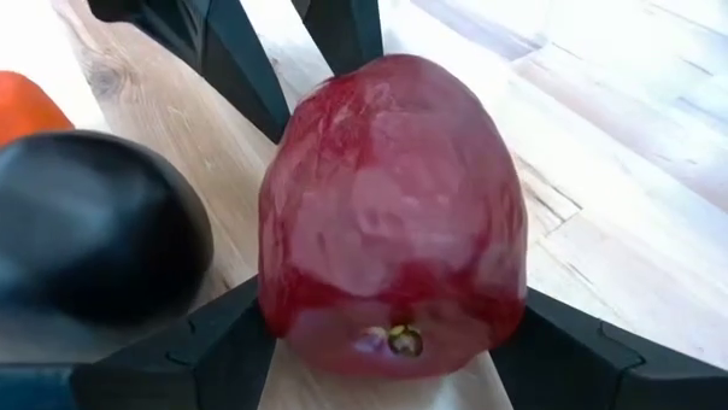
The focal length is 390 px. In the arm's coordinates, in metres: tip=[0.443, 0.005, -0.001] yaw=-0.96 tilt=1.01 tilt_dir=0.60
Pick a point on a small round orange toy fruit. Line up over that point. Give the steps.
Small round orange toy fruit: at (6, 109)
Spot straight below the gripper: (380, 286)
Offset right in the picture ≈ -0.112 m
Offset up in the picture ≈ 0.047 m
Picture right, in the arm's axes = (cos(yaw), sin(yaw)) = (cos(-0.96), sin(-0.96)) = (0.574, -0.819)
Picture up, in the arm's axes = (-sin(yaw), cos(yaw)) = (0.819, 0.574)
Move = offset right · picture right + offset up · picture up = -0.112 · (0.574, -0.819) + 0.047 · (0.819, 0.574) = (-0.026, 0.119) m
Target = tip + move = (0.443, 0.005) + (-0.026, 0.119) = (0.417, 0.124) m
Distance to move = √((-0.026)² + 0.119²) = 0.122 m
Lined up before moving (within 0.02 m)? 0.122 ≥ 0.02, so no
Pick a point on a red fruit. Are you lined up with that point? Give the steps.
Red fruit: at (394, 216)
Spot straight below the gripper: (380, 286)
Offset right in the picture ≈ -0.002 m
Offset up in the picture ≈ -0.008 m, ignoring height (the point only appears above the landing spot because of the viewpoint)
Picture right, in the arm's axes = (cos(yaw), sin(yaw)) = (cos(-0.96), sin(-0.96)) = (0.574, -0.819)
Picture up, in the arm's axes = (-sin(yaw), cos(yaw)) = (0.819, 0.574)
Move = offset right · picture right + offset up · picture up = -0.002 · (0.574, -0.819) + (-0.008) · (0.819, 0.574) = (-0.008, -0.003) m
Target = tip + move = (0.443, 0.005) + (-0.008, -0.003) = (0.435, 0.002) m
Distance to move = √((-0.008)² + (-0.003)²) = 0.009 m
Lined up (within 0.02 m)? 0.009 < 0.02, so yes
